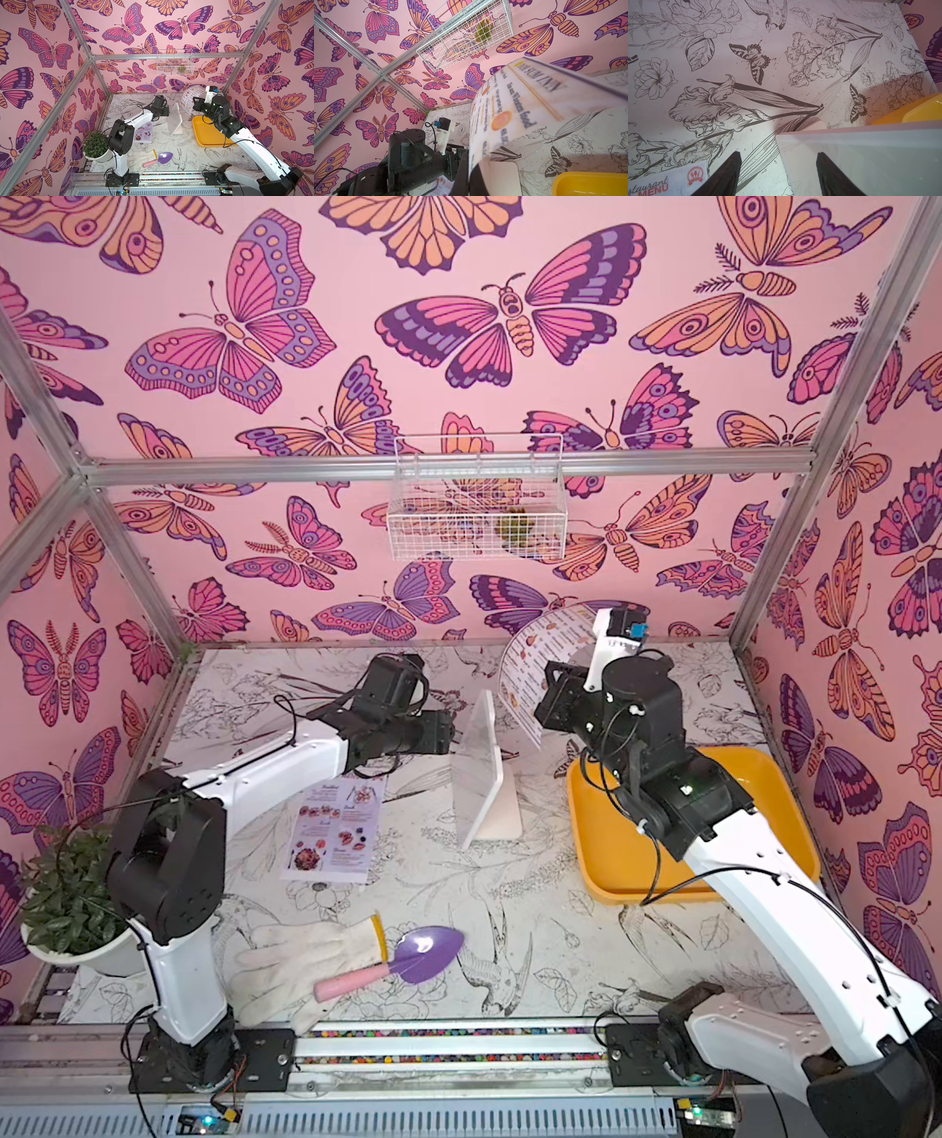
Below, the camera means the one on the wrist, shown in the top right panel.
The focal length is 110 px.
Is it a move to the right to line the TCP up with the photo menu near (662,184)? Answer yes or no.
no

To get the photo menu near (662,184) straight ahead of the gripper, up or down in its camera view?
down

